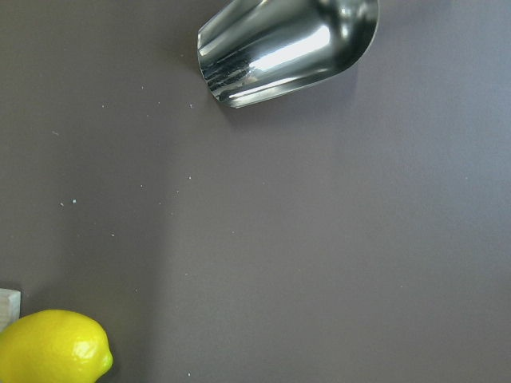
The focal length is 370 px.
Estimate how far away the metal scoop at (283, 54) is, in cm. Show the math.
Physical size ≈ 13.4 cm
Endpoints: (197, 54), (362, 54)
Size in pixels = 362 − 197 = 165 px
Distance = focal length × physical size / size in pixels = 370 × 13.4 / 165 = 30.0 cm
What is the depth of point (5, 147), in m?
0.317
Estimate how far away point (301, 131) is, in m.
0.329
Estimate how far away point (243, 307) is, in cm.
33.9
